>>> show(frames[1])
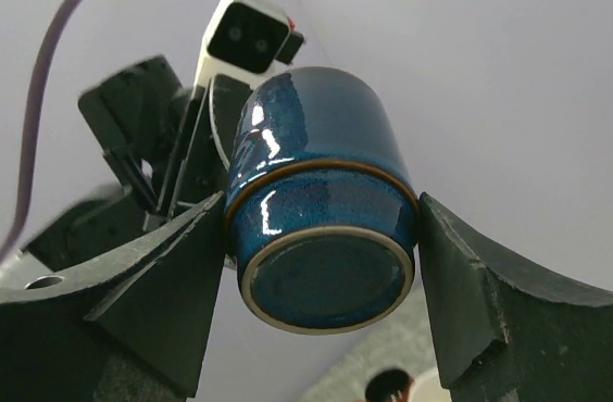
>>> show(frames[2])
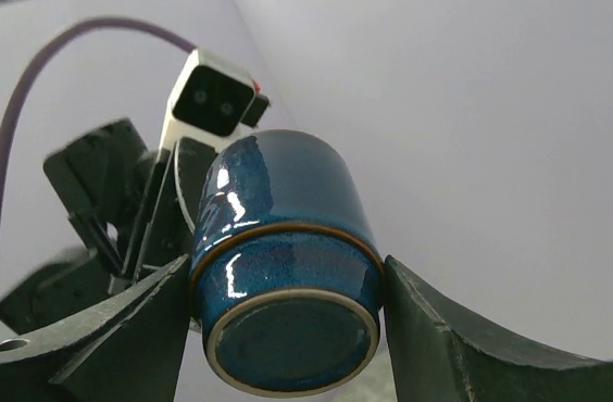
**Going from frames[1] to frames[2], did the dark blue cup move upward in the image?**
no

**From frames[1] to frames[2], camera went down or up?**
up

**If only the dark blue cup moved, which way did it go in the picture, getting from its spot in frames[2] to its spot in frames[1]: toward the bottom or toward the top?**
toward the top

